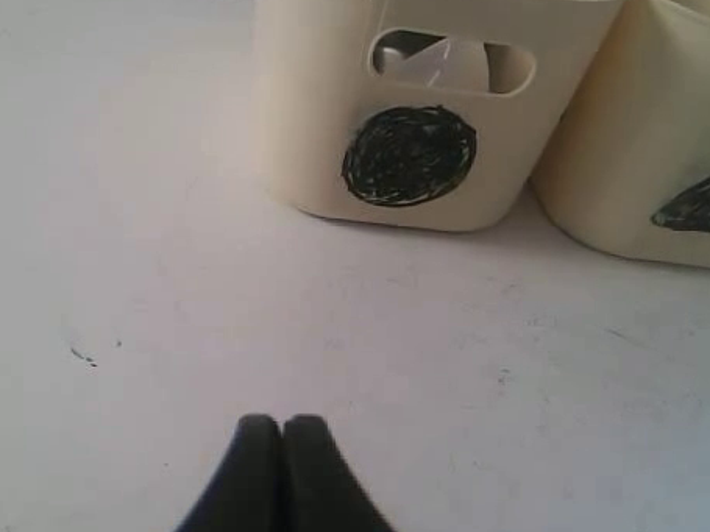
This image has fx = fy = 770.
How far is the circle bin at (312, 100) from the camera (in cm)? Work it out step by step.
Real size ~ 15.5 cm
Opposite edges: (261, 79), (581, 79)
Size in the image = 581 - 261 = 320 px
Depth = focal length * real size / size in the image = 770 * 15.5 / 320 = 37.3 cm
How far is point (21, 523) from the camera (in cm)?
24.9
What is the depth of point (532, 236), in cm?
45.3
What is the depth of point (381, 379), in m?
0.332
